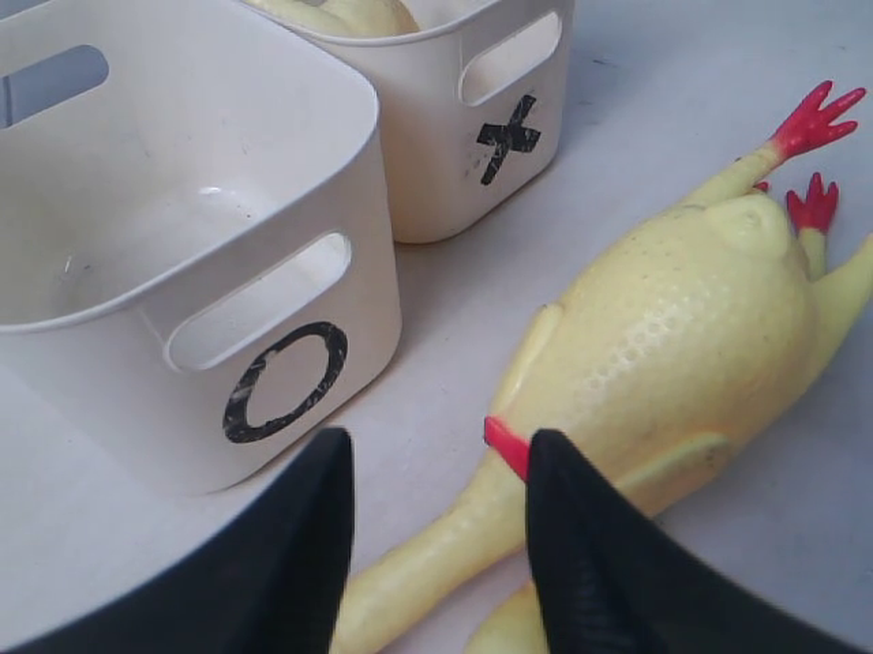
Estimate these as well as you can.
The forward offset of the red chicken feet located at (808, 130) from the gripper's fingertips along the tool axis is 21 cm.
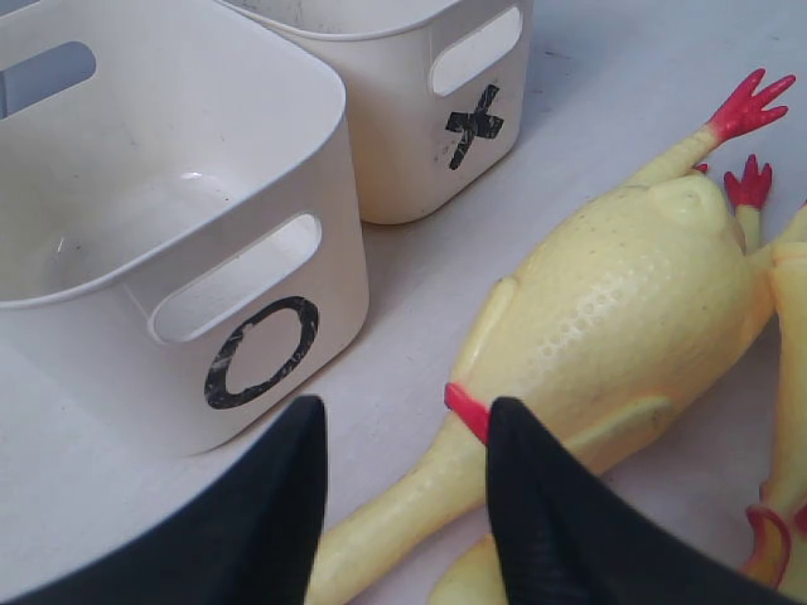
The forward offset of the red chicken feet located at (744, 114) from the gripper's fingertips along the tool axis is 21 cm.
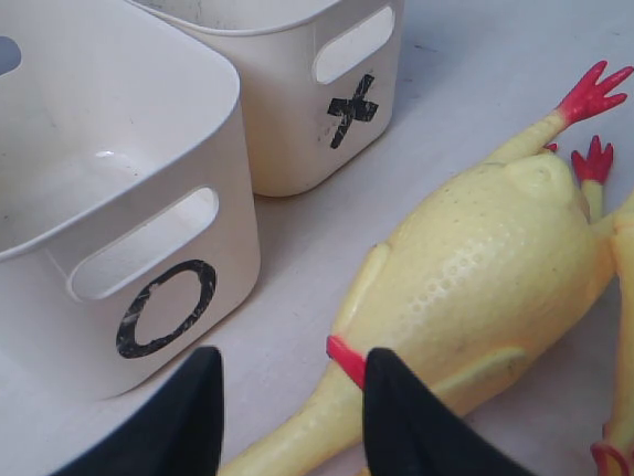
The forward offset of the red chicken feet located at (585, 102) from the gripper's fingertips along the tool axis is 21 cm.
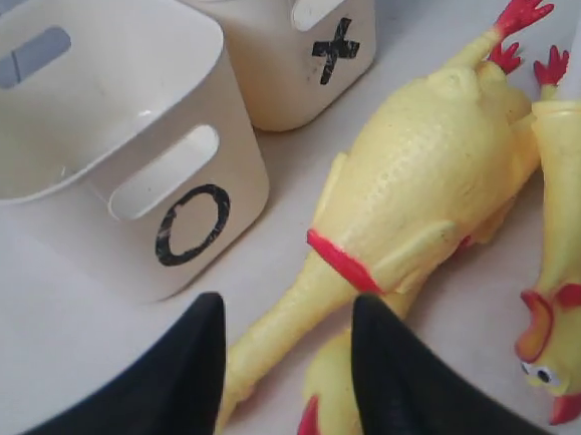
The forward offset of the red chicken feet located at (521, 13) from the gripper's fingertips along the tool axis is 24 cm.
